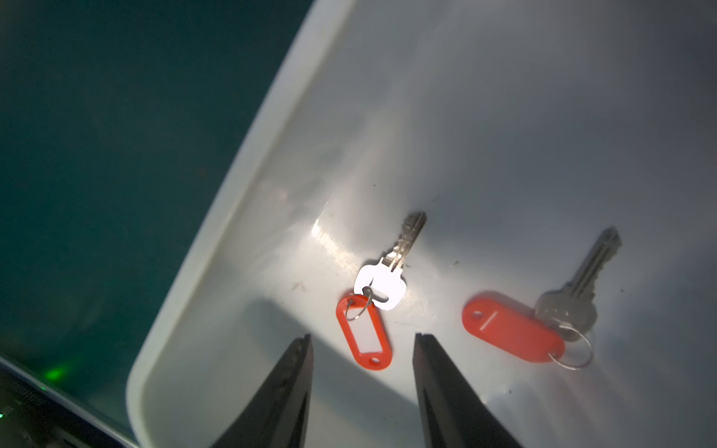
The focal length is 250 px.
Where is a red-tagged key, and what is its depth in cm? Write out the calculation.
Location: (494, 322)
Edges: (464, 308), (561, 355)
Apparent size = sqrt((561 - 464)^2 + (355 - 308)^2) = 108 px
Actual size ≈ 5.0 cm
Distance = focal length * actual size / apparent size = 250 * 5.0 / 108 = 11.6 cm
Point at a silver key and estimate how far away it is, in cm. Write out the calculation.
Location: (379, 276)
Edges: (376, 292), (425, 213)
Apparent size = sqrt((425 - 376)^2 + (292 - 213)^2) = 93 px
Actual size ≈ 4.5 cm
Distance = focal length * actual size / apparent size = 250 * 4.5 / 93 = 12.1 cm
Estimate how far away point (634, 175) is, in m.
0.095
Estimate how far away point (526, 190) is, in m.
0.104
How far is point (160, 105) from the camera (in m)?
0.123
